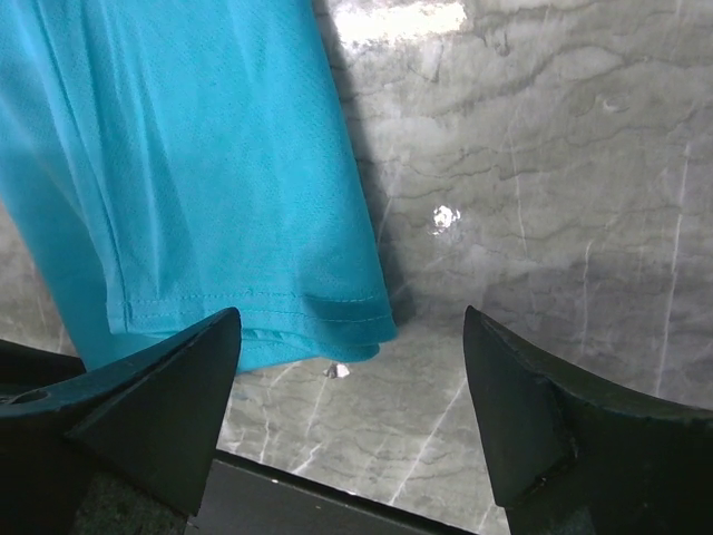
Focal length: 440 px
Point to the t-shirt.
(189, 167)
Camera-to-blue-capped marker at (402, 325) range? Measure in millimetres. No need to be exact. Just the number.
no blue-capped marker in this image
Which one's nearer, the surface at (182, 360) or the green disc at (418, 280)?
green disc not visible
